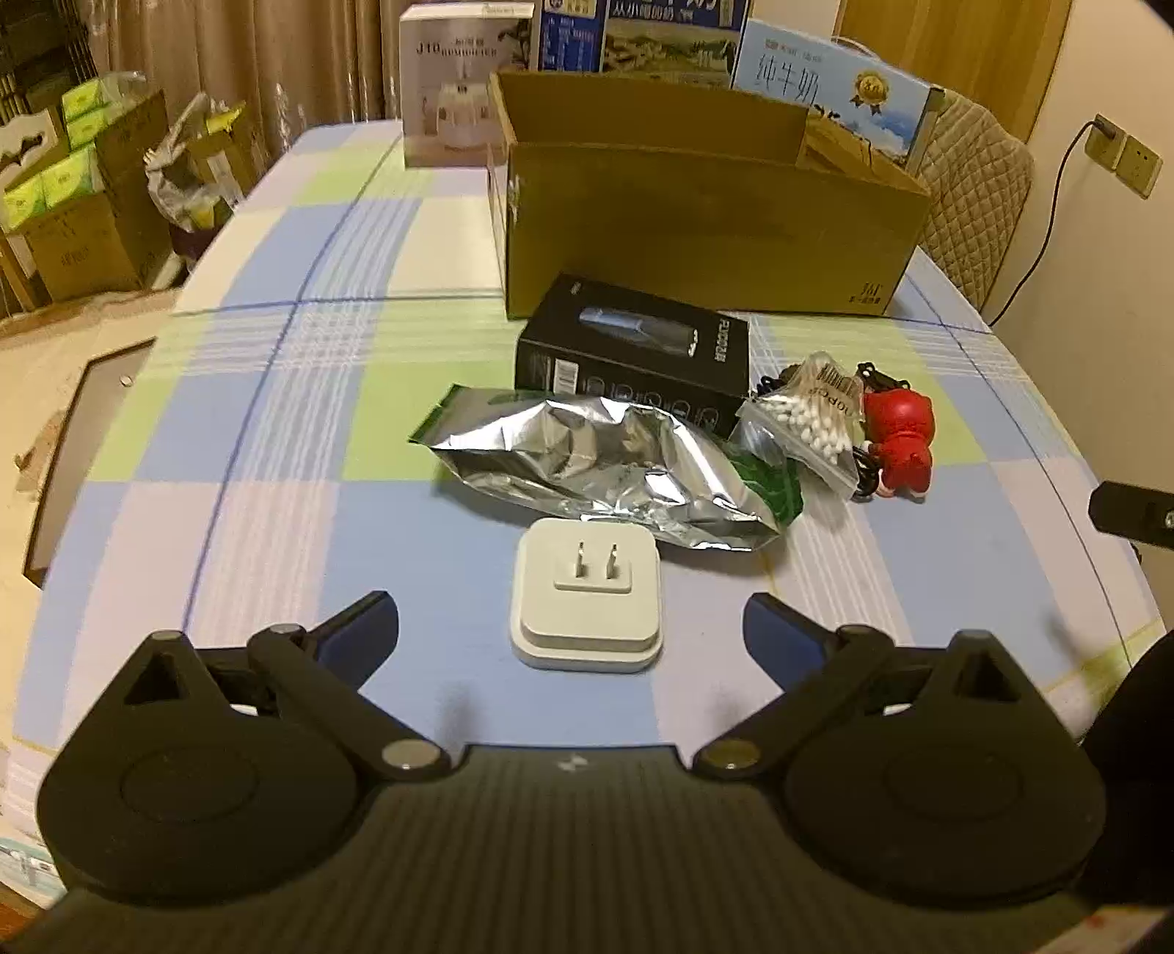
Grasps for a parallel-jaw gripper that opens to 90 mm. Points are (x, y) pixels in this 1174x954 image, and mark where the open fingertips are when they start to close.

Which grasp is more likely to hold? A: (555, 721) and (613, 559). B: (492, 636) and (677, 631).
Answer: B

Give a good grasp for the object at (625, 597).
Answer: [[488, 597], [674, 605]]

